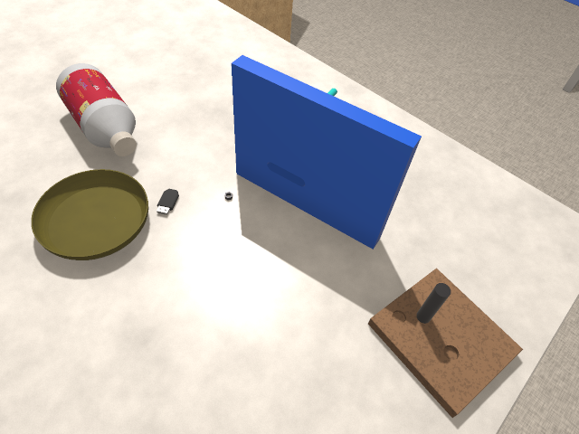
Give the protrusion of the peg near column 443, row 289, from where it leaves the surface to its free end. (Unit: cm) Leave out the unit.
6.1
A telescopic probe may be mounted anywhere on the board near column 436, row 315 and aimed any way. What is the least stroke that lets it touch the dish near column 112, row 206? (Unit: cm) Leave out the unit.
27.9
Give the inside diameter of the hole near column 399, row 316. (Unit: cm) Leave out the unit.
1.5
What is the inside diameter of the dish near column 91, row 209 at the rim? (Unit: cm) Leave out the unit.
12.7
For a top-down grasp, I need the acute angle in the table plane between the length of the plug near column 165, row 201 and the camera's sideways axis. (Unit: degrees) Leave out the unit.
78
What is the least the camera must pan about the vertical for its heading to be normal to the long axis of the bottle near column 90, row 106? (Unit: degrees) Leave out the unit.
54
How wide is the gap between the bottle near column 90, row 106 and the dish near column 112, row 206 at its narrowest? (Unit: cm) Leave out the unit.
2.3
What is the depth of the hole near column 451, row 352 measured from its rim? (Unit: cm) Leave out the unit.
0.6
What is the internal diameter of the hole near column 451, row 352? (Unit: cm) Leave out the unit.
1.6
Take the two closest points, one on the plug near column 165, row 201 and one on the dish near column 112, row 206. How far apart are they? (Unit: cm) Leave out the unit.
1.1
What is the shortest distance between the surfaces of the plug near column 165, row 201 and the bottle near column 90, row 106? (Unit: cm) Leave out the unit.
7.2
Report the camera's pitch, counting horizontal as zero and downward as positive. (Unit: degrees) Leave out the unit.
53
